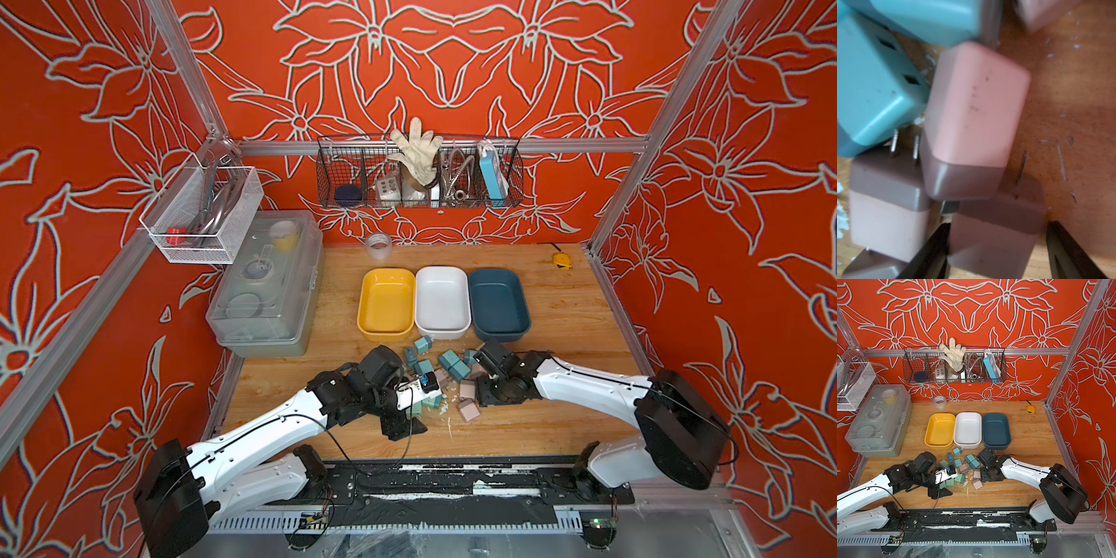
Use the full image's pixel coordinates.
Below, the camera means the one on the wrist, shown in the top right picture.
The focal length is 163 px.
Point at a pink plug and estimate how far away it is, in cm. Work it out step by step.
Pixel: (993, 238)
Opposite edges: (957, 210), (1039, 235)
Size in the image = √((1039 − 957)² + (235 − 210)²) = 86 px
Physical size ≈ 3.8 cm
Distance from the camera = focal length × physical size ÷ size in the image = 163 × 3.8 ÷ 86 = 7.2 cm
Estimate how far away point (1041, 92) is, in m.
0.085
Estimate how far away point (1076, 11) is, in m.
0.076
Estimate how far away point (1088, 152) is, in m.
0.089
